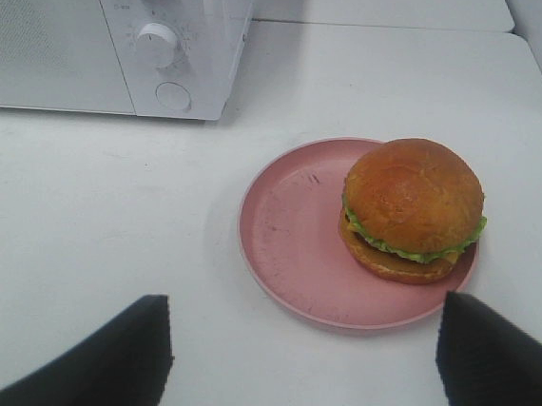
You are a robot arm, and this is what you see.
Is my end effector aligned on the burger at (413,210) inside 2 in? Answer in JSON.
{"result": false}

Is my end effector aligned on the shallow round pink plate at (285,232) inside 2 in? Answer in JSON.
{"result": false}

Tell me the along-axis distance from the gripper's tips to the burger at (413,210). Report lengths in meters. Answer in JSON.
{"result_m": 0.215}

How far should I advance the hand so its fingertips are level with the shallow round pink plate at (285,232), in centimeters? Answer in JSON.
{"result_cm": 29.8}

